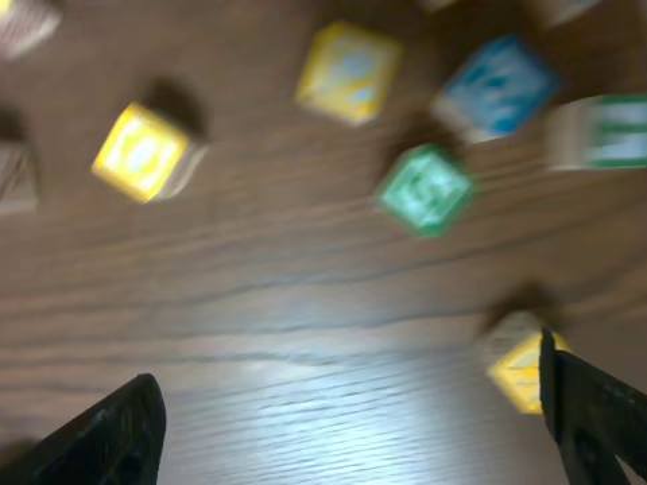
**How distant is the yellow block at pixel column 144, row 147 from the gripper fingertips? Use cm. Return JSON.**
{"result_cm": 14.5}

